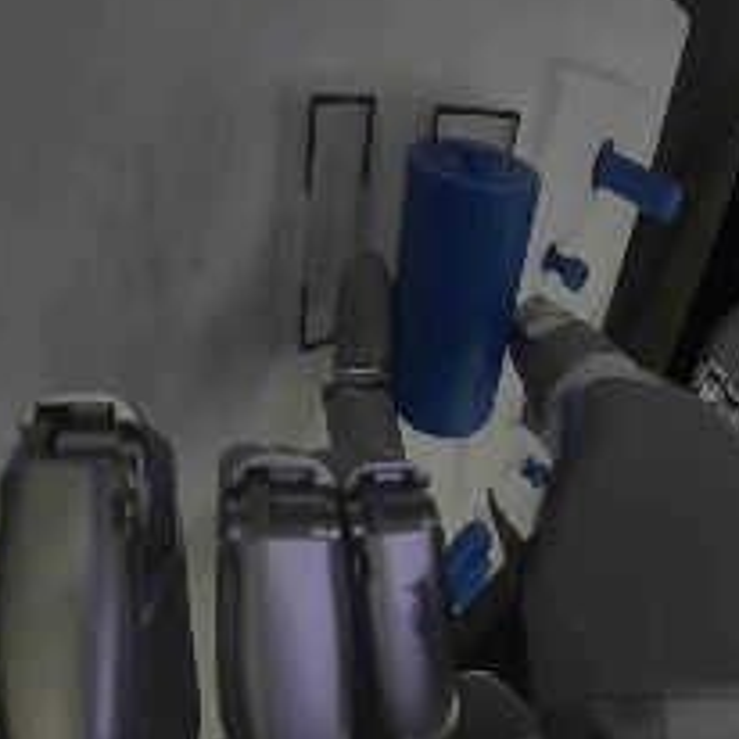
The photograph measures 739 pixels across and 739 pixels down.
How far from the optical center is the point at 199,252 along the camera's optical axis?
0.389 feet

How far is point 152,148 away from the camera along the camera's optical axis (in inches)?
3.93

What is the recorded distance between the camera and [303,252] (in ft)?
0.41

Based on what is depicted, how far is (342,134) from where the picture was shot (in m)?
0.12

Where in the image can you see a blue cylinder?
(457, 278)

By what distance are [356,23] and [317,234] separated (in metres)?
0.05

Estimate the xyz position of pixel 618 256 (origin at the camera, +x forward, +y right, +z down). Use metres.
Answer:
(0.298, 0.168, -0.064)

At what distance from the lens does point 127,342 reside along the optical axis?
0.374ft

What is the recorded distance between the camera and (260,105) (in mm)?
112

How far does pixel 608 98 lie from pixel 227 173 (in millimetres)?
189

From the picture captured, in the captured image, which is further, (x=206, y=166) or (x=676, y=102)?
(x=676, y=102)

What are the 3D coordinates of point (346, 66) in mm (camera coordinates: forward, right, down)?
(121, -8, -65)

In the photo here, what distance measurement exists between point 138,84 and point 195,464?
0.09 m

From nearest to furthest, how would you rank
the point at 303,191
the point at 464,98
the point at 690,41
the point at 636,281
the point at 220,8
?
the point at 220,8 < the point at 303,191 < the point at 464,98 < the point at 690,41 < the point at 636,281

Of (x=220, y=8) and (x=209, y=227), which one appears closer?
(x=220, y=8)

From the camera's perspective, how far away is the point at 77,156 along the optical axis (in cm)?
8.9

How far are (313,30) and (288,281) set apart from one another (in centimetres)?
5.3

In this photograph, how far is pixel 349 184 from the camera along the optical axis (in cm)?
12.4
